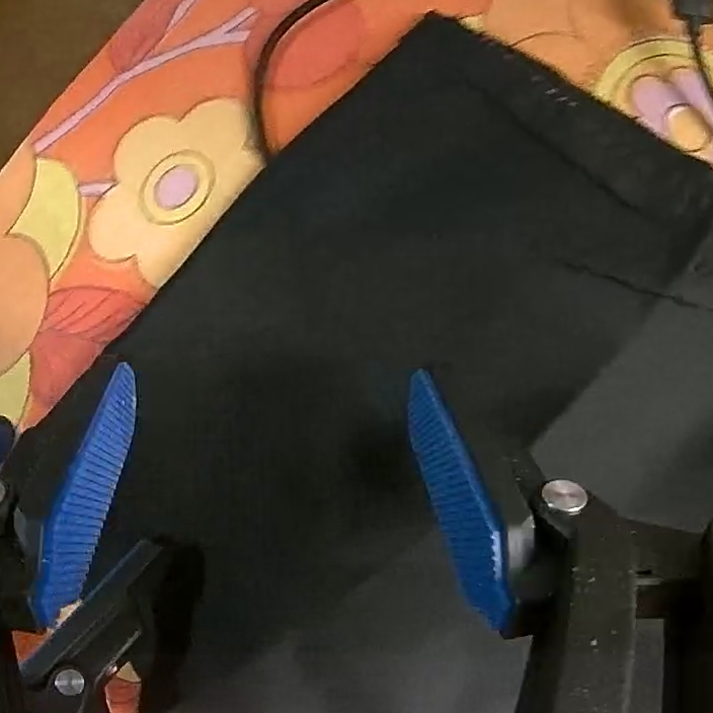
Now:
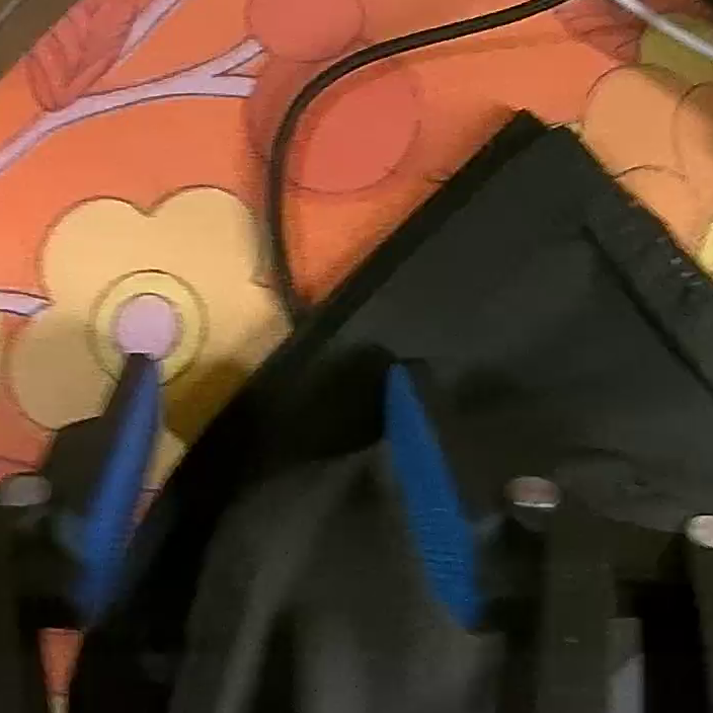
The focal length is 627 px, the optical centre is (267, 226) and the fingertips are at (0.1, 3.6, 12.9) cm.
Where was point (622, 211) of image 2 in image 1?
[498, 61]
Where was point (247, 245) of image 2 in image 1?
[242, 127]
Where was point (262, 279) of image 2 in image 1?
[250, 144]
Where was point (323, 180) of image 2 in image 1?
[291, 80]
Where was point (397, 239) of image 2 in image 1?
[332, 108]
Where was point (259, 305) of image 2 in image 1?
[246, 160]
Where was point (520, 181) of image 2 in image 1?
[413, 54]
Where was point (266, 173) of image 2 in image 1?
[253, 82]
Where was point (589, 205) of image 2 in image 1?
[468, 61]
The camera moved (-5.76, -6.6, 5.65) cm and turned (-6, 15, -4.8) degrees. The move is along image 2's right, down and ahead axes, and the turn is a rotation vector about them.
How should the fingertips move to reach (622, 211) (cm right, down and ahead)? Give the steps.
Match in image 1: (498, 61)
Lens distortion: large, but it mostly cancels out here
Corrected for the turn = (498, 61) rotated by (6, -15, 4.8) degrees = (344, 14)
Disparity in x = 344 - 622 = -278 px
Pixels from centre = 344 - 267 = 77 px
Depth = (focal length · move right - pixels from centre · move ahead) / disparity = (627 · (-5.76) - 77 · 5.65) / (-278) = (-3611.52 - 435.05) / (-278) = -4046.57 / (-278) = 14.6 cm
Right of the camera ≈ 9.4 cm
Down from the camera ≈ -0.4 cm
From the fingertips = (right, down, depth) - fingertips = (9.4, -0.4, 14.6) - (0.1, 3.6, 12.9) = (9.3, -4.0, 1.7) cm
Between the fingers? no
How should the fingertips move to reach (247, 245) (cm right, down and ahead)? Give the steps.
Match in image 1: (242, 127)
Lens distortion: small
Corrected for the turn = (242, 127) rotated by (6, -15, 4.8) degrees = (81, 43)
Disparity in y = 43 - 245 = -202 px
Pixels from centre = 43 - 226 = -183 px
Depth = (focal length · move down - pixels from centre · move ahead) / disparity = (627 · (-6.6) - (-183) · 5.65) / (-202) = (-4138.2 - (-1033.95)) / (-202) = -3104.25 / (-202) = 15.4 cm
Right of the camera = (x - centre x) · depth / focal length = (247 - 267) · 15.4 / 627 = -0.5 cm
Down from the camera = (y - centre y) · depth / focal length = (245 - 226) · 15.4 / 627 = 0.5 cm
From the fingertips = (right, down, depth) - fingertips = (-0.5, 0.5, 15.4) - (0.1, 3.6, 12.9) = (-0.6, -3.1, 2.5) cm
Between the fingers? no
